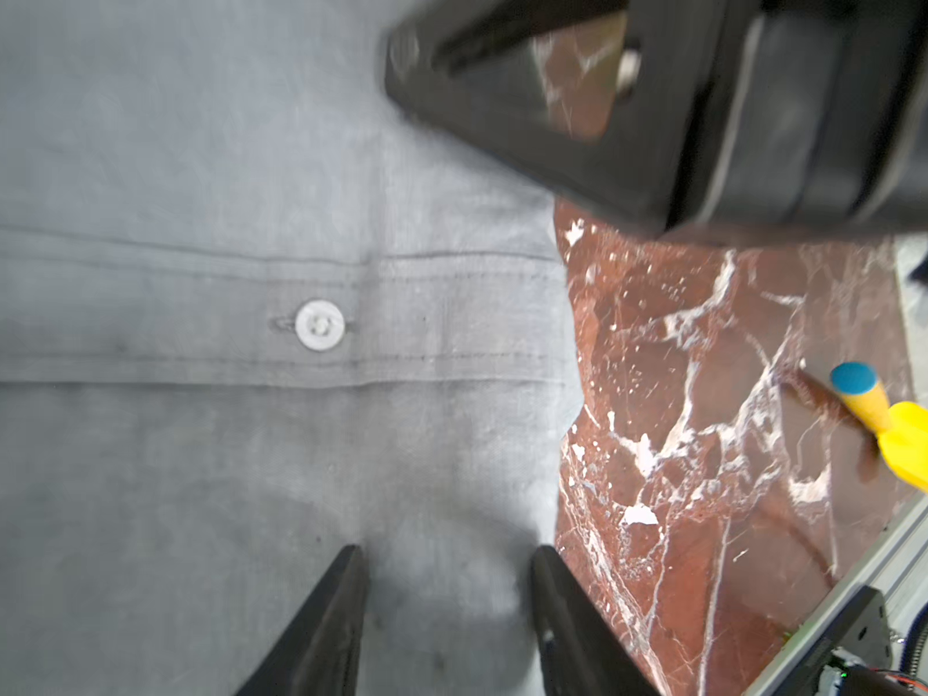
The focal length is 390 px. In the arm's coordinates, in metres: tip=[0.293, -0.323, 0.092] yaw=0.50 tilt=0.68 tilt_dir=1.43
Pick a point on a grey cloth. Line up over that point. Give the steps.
Grey cloth: pixel (164, 170)
Spot straight below the gripper: (366, 488)
Offset right in the image ≈ -0.063 m
Offset up in the image ≈ 0.091 m
Image right, in the arm's axes = (cos(yaw), sin(yaw)) = (cos(0.50), sin(0.50)) = (0.878, 0.479)
Image up, in the arm's axes = (-sin(yaw), cos(yaw)) = (-0.479, 0.878)
Move = offset right × image right + offset up × image up = -0.063 × (0.878, 0.479) + 0.091 × (-0.479, 0.878) = (-0.099, 0.050) m
Goal = tip + move = (0.293, -0.323) + (-0.099, 0.050) = (0.194, -0.273) m
Distance to move = √((-0.099)² + 0.050²) = 0.111 m
Lined up before moving (within 0.02 m)? 0.111 ≥ 0.02, so no
